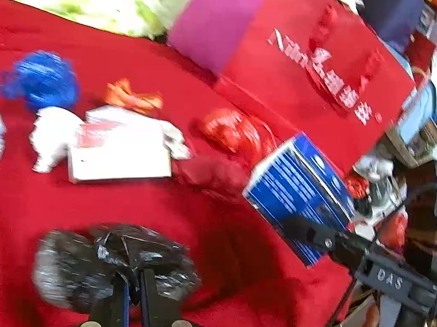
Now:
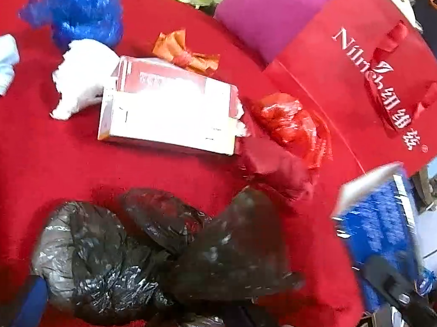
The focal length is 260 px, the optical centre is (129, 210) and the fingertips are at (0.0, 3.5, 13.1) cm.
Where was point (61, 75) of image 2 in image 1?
[36, 140]
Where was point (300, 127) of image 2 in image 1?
[242, 135]
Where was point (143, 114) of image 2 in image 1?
[99, 162]
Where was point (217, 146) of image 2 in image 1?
[158, 172]
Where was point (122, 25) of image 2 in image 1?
[78, 86]
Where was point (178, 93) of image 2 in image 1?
[121, 141]
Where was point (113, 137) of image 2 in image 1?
[82, 180]
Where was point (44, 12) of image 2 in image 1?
[16, 89]
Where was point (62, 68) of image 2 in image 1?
[36, 135]
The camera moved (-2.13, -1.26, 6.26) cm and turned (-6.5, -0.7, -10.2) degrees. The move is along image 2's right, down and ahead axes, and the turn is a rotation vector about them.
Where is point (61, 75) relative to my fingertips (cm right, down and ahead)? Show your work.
Match in image 1: (36, 140)
Lens distortion: too large to triangulate
Estimated depth ≈ 15.9 cm
Right of the camera ≈ -4.8 cm
Down from the camera ≈ -9.5 cm
From the fingertips = (right, down, depth) - fingertips = (-4.8, -9.5, 15.9) - (0.0, 3.5, 13.1) = (-4.8, -13.0, 2.8) cm
Would closing now pinch that exact spot? no
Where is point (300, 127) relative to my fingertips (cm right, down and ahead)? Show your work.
Match in image 1: (242, 135)
Lens distortion: too large to triangulate
Estimated depth ≈ 24.1 cm
Right of the camera ≈ 19.6 cm
Down from the camera ≈ -9.6 cm
From the fingertips = (right, down, depth) - fingertips = (19.6, -9.6, 24.1) - (0.0, 3.5, 13.1) = (19.6, -13.1, 11.0) cm
Would closing now pinch that exact spot? no
